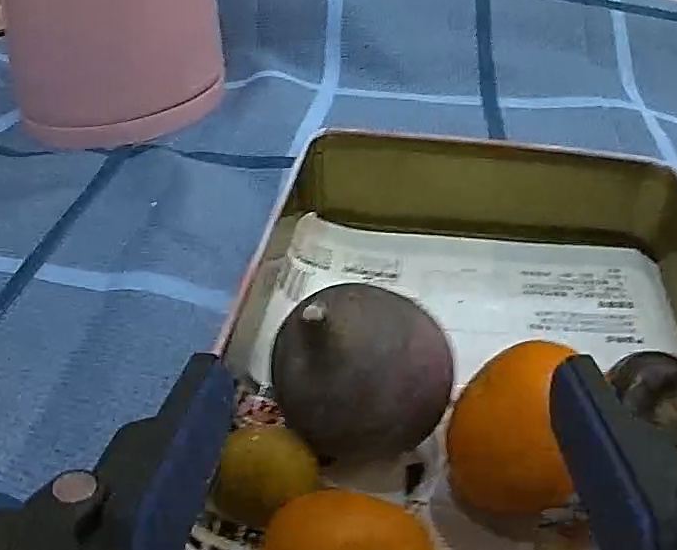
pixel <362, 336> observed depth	15.3 centimetres.
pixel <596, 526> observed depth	8.7 centimetres.
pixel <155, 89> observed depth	32.4 centimetres.
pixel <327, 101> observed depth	36.7 centimetres.
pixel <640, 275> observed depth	23.4 centimetres.
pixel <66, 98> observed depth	31.2 centimetres.
